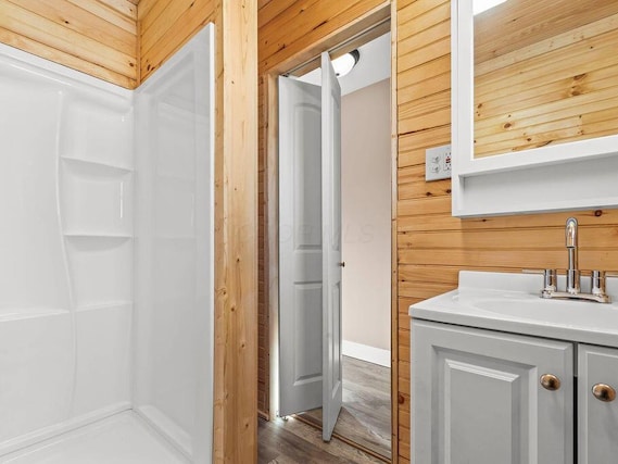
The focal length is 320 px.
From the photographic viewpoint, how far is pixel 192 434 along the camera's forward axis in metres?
1.33

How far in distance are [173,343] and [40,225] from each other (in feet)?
2.81

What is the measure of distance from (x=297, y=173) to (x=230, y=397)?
132 cm

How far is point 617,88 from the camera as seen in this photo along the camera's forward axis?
94 centimetres

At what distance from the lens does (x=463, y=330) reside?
75 centimetres

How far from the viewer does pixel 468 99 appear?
116 centimetres

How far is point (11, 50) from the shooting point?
1426 millimetres

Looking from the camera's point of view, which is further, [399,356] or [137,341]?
[137,341]

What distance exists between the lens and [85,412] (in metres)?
1.61

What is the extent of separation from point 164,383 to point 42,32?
6.03 ft

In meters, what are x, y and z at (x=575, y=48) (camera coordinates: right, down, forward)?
(0.83, -0.57, 1.01)

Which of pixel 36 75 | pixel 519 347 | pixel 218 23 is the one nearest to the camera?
pixel 519 347

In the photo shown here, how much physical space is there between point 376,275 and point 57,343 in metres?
2.29

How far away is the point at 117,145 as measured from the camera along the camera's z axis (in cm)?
179

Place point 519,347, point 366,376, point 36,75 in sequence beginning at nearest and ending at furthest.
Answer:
point 519,347, point 36,75, point 366,376

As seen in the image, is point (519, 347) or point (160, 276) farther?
point (160, 276)

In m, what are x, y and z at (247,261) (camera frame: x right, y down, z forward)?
(-0.26, 0.12, 1.33)

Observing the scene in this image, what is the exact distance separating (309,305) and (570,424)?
1.52 metres

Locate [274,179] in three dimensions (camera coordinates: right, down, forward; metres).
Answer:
(-0.22, -0.32, 1.99)

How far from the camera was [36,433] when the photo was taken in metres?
1.46

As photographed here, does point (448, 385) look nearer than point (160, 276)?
Yes

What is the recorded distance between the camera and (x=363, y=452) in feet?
5.28

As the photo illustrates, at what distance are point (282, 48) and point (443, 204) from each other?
4.59 feet
